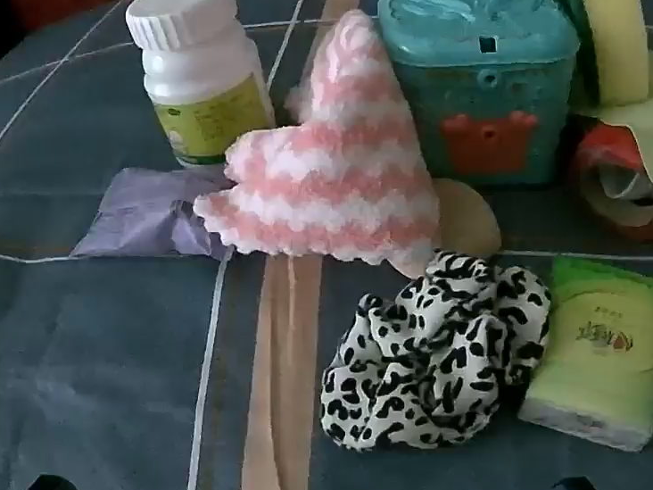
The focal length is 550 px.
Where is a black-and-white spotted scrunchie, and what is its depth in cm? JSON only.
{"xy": [423, 365], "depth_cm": 19.2}
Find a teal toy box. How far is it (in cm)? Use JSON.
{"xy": [482, 46], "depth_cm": 19.7}
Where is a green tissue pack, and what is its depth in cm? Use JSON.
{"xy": [596, 381], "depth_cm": 17.8}
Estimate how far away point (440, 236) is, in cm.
22.2
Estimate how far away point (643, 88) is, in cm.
20.9
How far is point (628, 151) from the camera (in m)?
0.200
